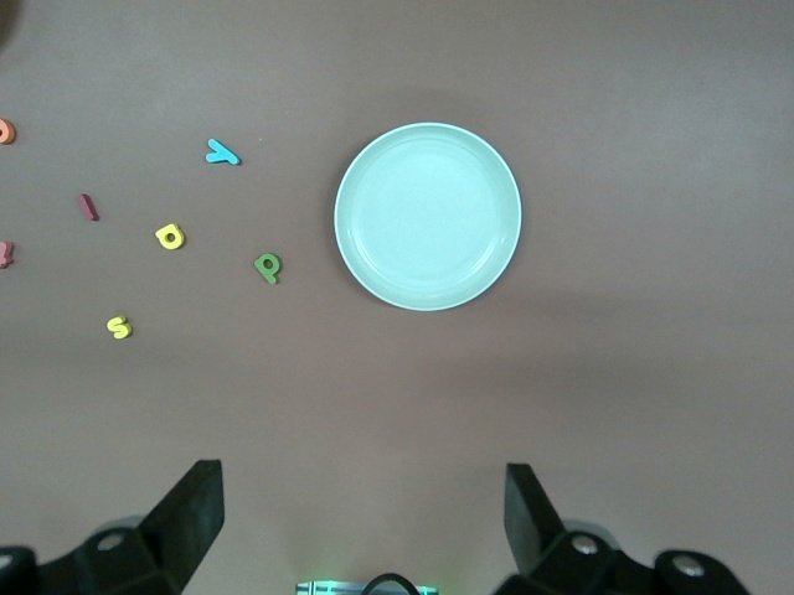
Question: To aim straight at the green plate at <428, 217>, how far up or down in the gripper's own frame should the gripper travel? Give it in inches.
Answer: 4.2 in up

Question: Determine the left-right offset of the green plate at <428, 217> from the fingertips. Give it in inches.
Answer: 1.8 in to the right

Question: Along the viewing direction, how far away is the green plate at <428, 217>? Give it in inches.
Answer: 20.8 in

